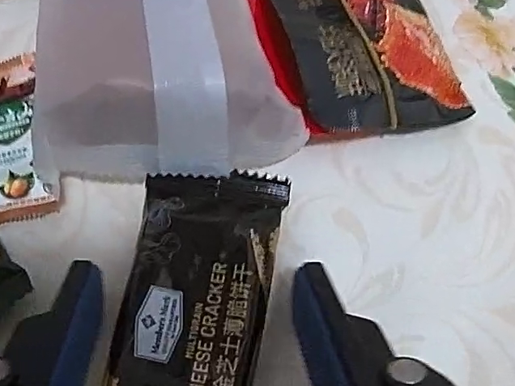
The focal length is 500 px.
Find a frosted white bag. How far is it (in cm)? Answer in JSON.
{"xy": [145, 59], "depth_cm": 12.7}
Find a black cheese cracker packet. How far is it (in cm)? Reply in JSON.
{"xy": [184, 366], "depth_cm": 10.7}
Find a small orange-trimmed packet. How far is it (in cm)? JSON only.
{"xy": [10, 139], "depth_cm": 14.5}
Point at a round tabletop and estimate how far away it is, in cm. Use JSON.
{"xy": [476, 164], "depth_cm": 14.3}
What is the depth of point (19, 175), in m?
0.142
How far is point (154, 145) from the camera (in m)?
0.130
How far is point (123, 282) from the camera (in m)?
0.128
